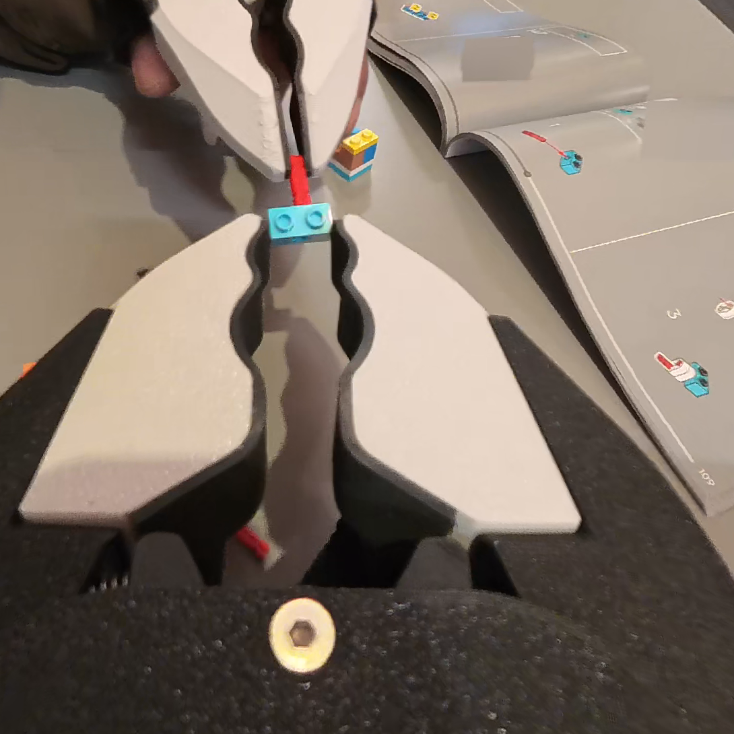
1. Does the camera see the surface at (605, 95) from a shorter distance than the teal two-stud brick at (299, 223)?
no
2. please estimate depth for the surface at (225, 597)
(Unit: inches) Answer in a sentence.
That's 2.2 inches.
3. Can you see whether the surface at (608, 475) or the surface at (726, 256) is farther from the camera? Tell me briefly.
The surface at (726, 256), by depth.
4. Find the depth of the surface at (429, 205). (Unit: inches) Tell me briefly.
Around 9.7 inches.
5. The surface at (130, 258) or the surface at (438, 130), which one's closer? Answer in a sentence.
The surface at (130, 258) is nearer the lens.
